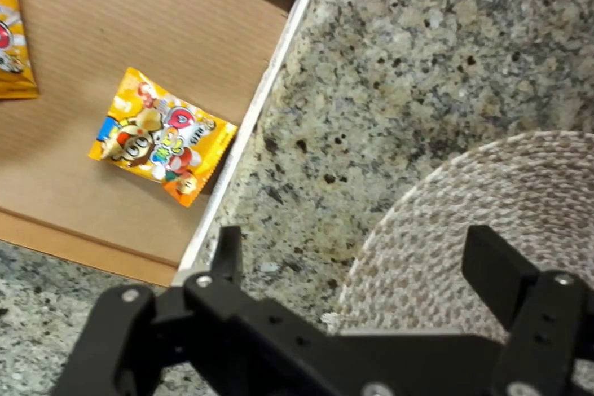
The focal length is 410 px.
Is the small glossy orange-yellow packet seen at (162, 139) narrow enough to fit between fingers that open to 2 inches?
Answer: nope
Is the small glossy orange-yellow packet to the right of the round woven placemat seen at (543, 185) or to the left of it, in the image?
Answer: left
